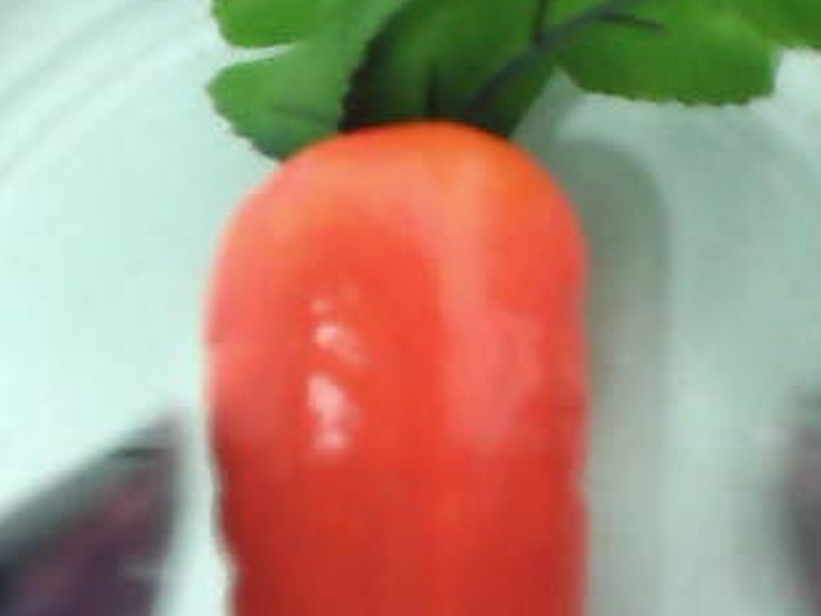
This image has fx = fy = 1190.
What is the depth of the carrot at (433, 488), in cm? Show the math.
Actual size ≈ 3.7 cm
Edges: (219, 488), (580, 488)
Size in pixels = 580 - 219 = 361 px
Distance = focal length · actual size / size in pixels = 1190 · 3.7 / 361 = 12.2 cm
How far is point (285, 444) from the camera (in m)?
0.12
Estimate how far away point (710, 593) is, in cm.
14.0
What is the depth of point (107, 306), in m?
0.17
